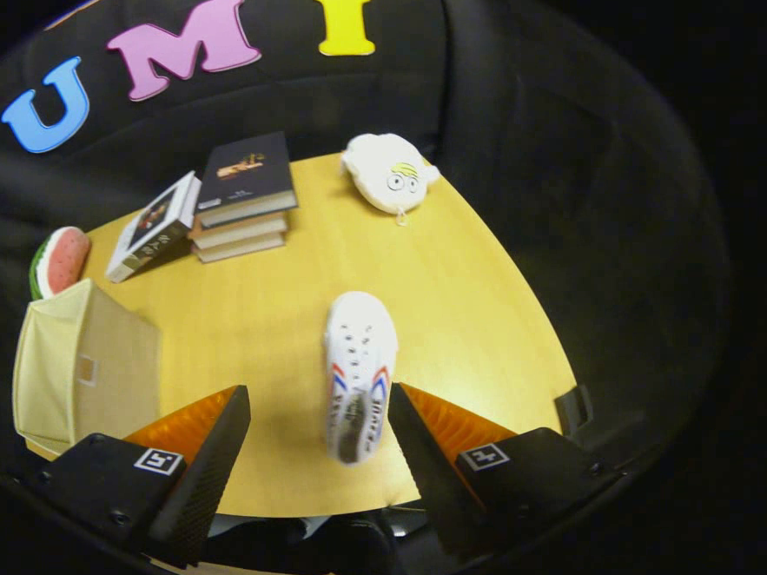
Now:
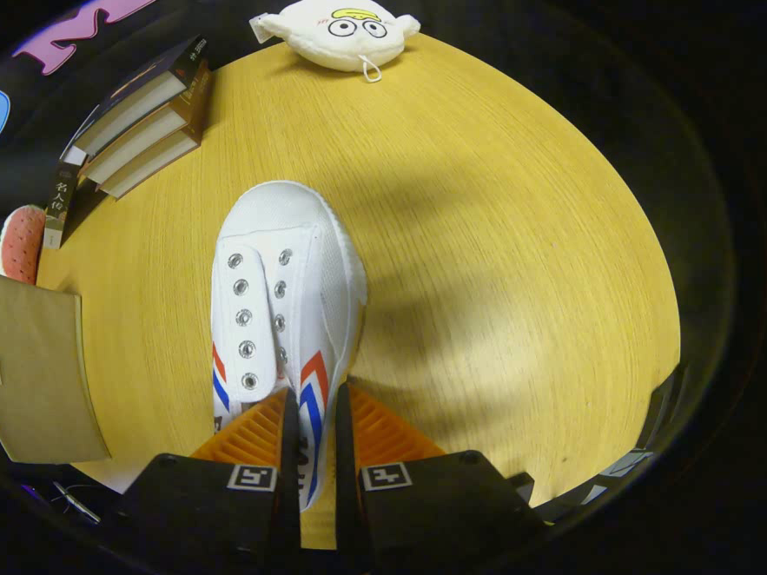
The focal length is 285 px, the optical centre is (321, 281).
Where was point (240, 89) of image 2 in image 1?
[309, 201]
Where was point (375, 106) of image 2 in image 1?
[403, 247]
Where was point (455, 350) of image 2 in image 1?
[436, 373]
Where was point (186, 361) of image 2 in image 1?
[285, 382]
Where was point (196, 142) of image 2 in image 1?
[283, 241]
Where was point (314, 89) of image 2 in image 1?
[363, 221]
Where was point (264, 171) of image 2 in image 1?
[339, 278]
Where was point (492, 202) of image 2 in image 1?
[456, 310]
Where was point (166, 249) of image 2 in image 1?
[266, 313]
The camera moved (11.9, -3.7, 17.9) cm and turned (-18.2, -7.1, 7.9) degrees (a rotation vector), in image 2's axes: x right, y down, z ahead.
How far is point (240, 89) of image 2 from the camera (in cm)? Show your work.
Same point in image 1: (309, 201)
Lens distortion: too large to triangulate
Estimated depth ≈ 31.0 cm
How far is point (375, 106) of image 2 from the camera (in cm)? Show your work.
Same point in image 1: (403, 247)
Lens distortion: too large to triangulate
Estimated depth ≈ 21.0 cm
